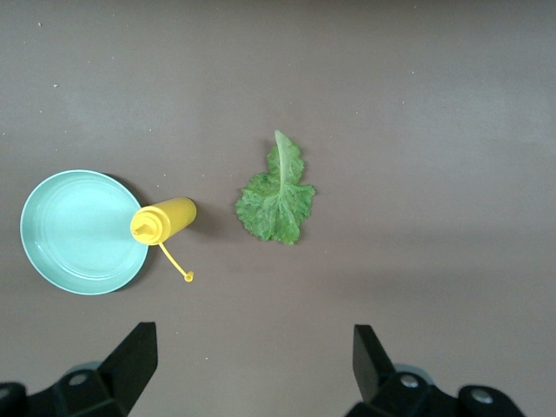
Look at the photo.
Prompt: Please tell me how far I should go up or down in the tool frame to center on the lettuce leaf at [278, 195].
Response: up by 4 cm

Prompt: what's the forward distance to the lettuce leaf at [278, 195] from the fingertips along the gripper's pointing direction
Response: 36 cm

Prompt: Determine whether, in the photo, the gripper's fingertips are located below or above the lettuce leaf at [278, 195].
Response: below

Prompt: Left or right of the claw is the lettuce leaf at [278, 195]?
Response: right

